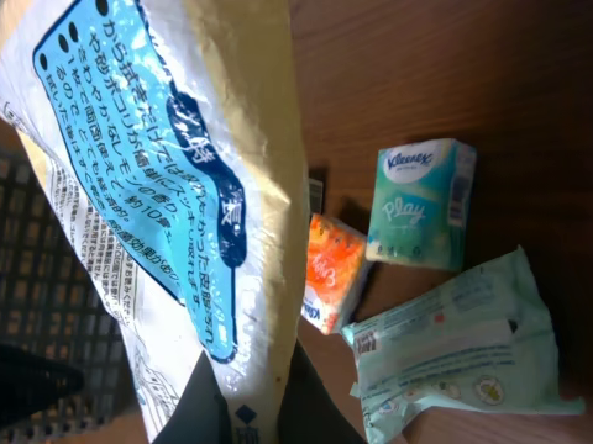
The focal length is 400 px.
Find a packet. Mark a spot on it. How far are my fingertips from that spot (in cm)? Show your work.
Where the fingertips would meet: pixel (238, 367), depth ≈ 9.5 cm
Packet: pixel (456, 352), depth ≈ 18.7 cm
Forward = object depth − fingertip depth = 18.7 − 9.5 = 9.2 cm
Right of the fingertips ≈ 10.2 cm
Down from the fingertips ≈ 2.7 cm
Total distance = √(forward² + right² + down²) = √(9.2² + 10.2² + 2.7²) = 14.0 cm
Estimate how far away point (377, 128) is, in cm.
30.3
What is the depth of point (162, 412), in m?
0.14
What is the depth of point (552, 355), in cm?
17.4
